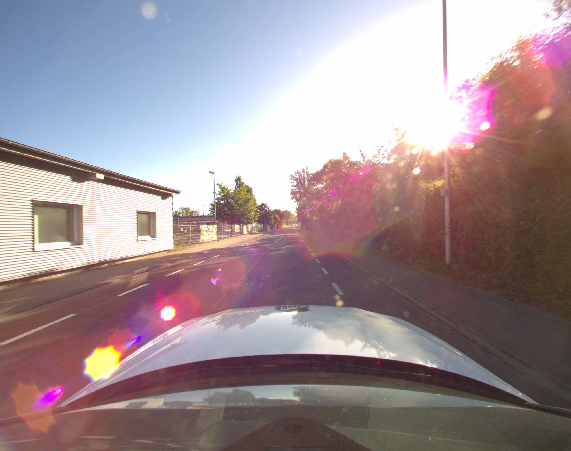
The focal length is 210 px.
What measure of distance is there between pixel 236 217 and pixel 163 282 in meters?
23.3

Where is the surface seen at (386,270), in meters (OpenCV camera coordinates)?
(3.04, 1.42, 6.66)

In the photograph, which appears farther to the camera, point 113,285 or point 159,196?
point 159,196

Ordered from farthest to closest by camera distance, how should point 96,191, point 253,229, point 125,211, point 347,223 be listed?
point 253,229
point 347,223
point 125,211
point 96,191

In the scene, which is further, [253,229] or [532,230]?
[253,229]

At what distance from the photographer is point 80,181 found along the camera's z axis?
7.67 meters

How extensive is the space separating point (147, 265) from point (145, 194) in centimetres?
424

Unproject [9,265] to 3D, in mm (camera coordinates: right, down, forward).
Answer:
(-7377, 1075, 5623)

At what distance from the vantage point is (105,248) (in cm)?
858

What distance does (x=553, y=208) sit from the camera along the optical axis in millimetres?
3505

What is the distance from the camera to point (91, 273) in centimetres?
739

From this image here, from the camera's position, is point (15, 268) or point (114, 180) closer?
point (15, 268)

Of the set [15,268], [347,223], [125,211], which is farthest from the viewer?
[347,223]

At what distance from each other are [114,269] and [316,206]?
17.5m

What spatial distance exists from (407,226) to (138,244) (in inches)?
472

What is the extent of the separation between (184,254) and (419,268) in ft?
36.9

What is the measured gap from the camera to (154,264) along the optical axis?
920 centimetres

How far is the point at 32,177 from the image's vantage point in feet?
20.4

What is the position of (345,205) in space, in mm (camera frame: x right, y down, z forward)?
(4469, -1489, 17116)

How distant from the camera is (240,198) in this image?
98.1 feet

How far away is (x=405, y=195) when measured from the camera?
27.7 ft

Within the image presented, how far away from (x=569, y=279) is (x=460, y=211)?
8.16 feet

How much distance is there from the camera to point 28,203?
6.13 meters
